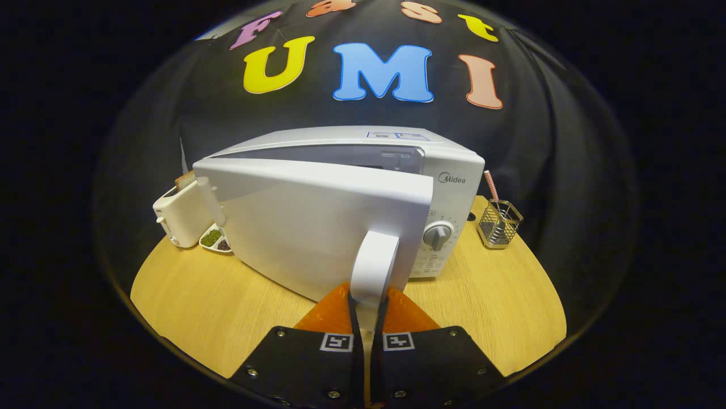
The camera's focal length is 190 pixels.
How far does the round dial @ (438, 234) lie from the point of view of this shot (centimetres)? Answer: 21.3
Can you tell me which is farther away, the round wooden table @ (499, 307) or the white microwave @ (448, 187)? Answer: round wooden table
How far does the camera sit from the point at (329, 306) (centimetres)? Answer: 10.1
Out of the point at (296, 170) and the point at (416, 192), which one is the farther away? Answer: point at (296, 170)
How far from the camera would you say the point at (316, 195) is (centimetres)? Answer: 11.5
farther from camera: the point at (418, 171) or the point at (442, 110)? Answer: point at (442, 110)
